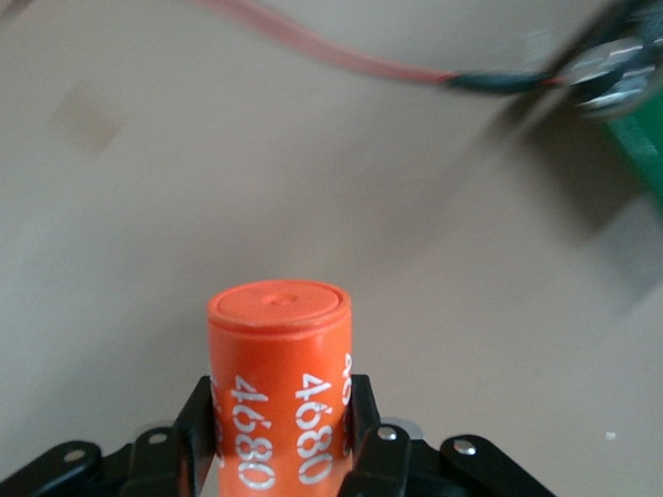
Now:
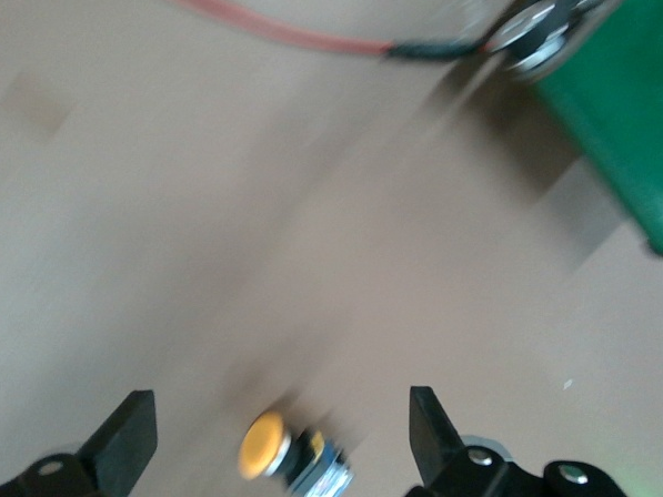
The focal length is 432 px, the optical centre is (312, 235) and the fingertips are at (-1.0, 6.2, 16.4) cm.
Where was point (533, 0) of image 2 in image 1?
[603, 37]
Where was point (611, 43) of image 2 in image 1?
out of view
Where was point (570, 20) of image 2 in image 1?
[650, 59]
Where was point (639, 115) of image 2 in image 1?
out of view
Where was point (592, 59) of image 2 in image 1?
out of view
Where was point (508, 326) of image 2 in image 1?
[551, 370]
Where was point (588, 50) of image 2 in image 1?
out of view
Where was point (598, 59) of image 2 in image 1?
out of view
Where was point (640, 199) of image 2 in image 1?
out of view
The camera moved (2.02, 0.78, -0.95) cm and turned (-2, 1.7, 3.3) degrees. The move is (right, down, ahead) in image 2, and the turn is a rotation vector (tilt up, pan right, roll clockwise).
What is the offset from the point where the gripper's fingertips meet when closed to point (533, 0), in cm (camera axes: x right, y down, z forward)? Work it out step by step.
Match in image 1: (603, 37)
Lens distortion: small
Without the rotation = (603, 37) rotated by (2, -1.7, -3.3) degrees = (577, 6)
Disparity in x = 577 - 533 = 44 px
Pixels from centre = 577 - 312 = 265 px
Depth = (focal length * move right - pixels from centre * move ahead) / disparity = (432 * 2.02 - 265 * (-0.95)) / 44 = (872.64 - (-251.75)) / 44 = 1124.39 / 44 = 25.6 cm
Right of the camera: about 13.3 cm
Down from the camera: about -14.2 cm
Offset = (right, down, depth) - fingertips = (13.3, -14.2, 25.6) - (-1.0, 6.2, 16.4) = (14.3, -20.4, 9.2) cm
Between the fingers? no
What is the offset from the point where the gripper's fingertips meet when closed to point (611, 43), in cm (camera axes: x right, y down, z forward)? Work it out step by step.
Match in image 1: out of view, so can't triangulate
Depth by eye: about 21.7 cm
Right of the camera: about 15.2 cm
Down from the camera: about -9.8 cm
Offset = (right, down, depth) - fingertips = (15.2, -9.8, 21.7) - (-1.0, 6.2, 16.4) = (16.2, -16.0, 5.3) cm
Between the fingers? no
